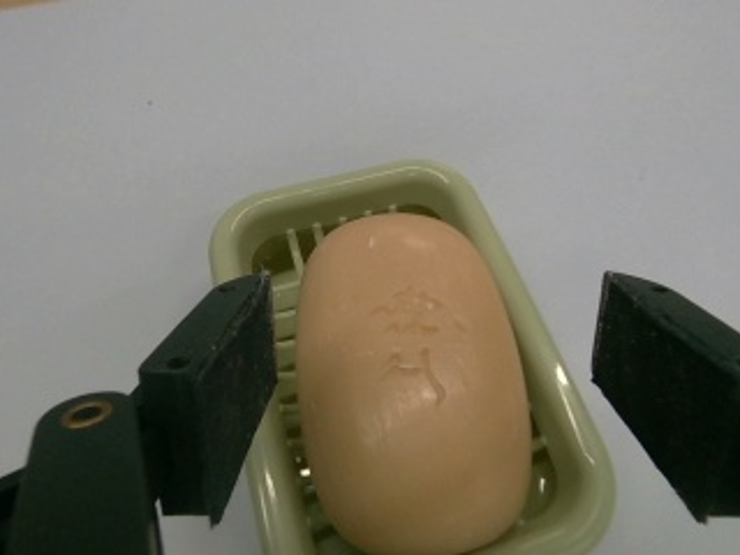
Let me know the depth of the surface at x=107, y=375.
6.3 in.
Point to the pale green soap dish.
x=239, y=232
